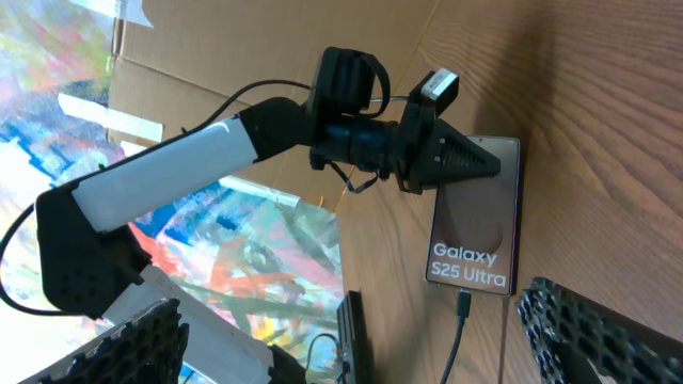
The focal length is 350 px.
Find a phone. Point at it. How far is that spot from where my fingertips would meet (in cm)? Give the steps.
Where the fingertips would meet: at (337, 317), depth ≈ 9.5 cm
Phone: at (475, 227), depth ≈ 33.9 cm
Ahead = object depth − fingertip depth = 33.9 − 9.5 = 24.4 cm
Right of the fingertips ≈ 13.4 cm
Down from the fingertips ≈ 0.2 cm
Total distance = √(ahead² + right² + down²) = √(24.4² + 13.4² + 0.2²) = 27.8 cm
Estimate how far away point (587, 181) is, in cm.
27.7
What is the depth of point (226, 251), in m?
1.054
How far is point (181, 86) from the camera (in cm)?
79.5
